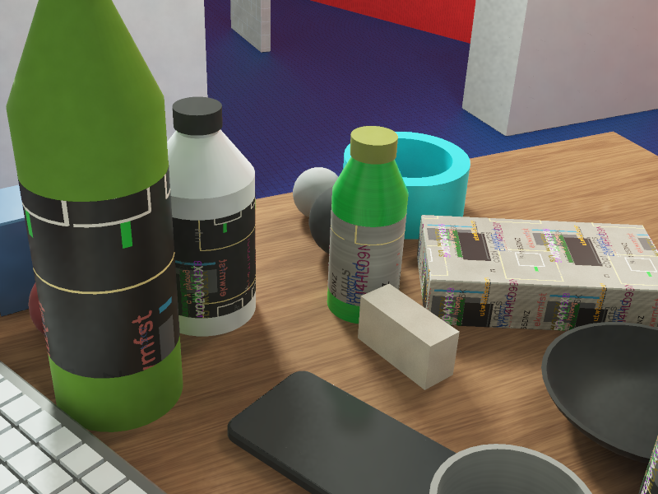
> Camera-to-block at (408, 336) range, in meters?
0.523 metres
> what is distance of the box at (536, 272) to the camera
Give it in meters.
0.577 metres
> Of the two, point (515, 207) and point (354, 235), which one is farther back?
point (515, 207)
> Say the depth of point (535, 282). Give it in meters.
0.567 metres
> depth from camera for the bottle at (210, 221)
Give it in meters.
0.519 metres
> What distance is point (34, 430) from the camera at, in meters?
0.459 metres
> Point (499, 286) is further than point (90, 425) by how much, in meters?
0.083 metres
